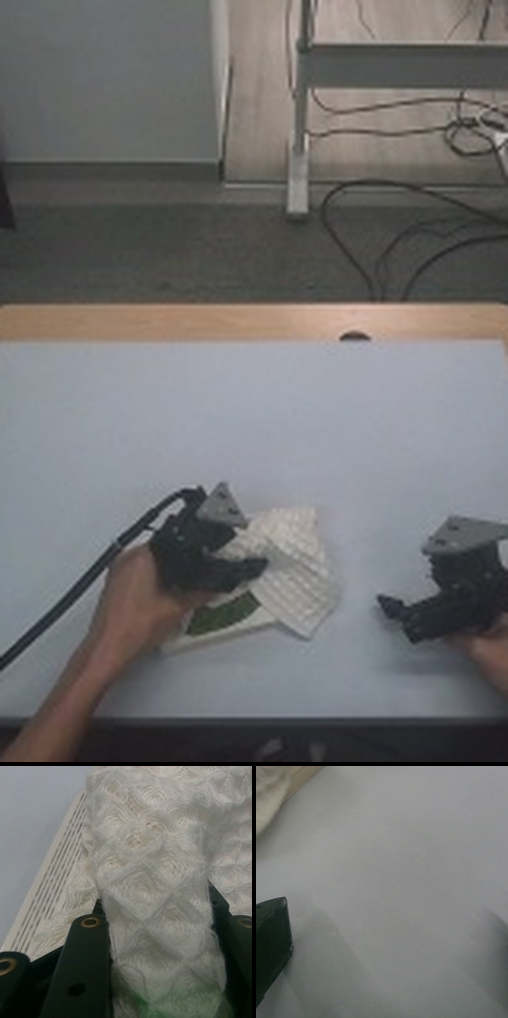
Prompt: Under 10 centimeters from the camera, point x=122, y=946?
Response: Yes

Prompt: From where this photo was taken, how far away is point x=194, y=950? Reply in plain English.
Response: The depth of point x=194, y=950 is 6.6 centimeters.

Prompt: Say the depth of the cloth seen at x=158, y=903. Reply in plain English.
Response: The range from the camera to the cloth seen at x=158, y=903 is 6.8 centimeters.

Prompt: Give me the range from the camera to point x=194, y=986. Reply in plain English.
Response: The distance from the camera to point x=194, y=986 is 6.5 centimeters.

